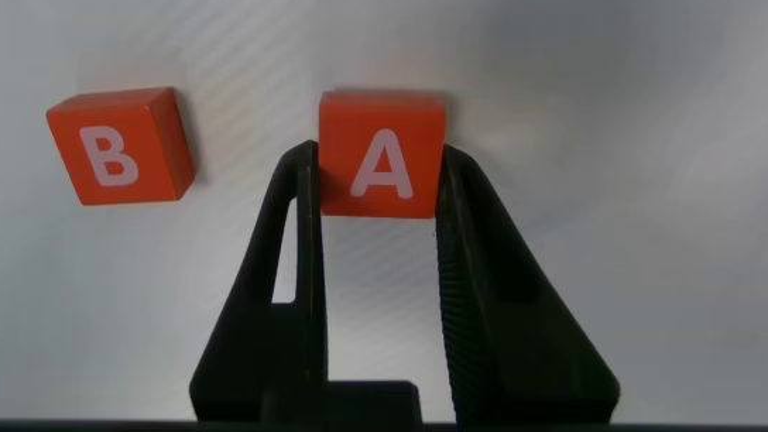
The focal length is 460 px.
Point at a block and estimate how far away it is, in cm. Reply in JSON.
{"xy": [115, 127], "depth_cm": 11.9}
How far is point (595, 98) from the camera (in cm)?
12.2
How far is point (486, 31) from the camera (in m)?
0.116
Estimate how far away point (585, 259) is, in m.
0.145
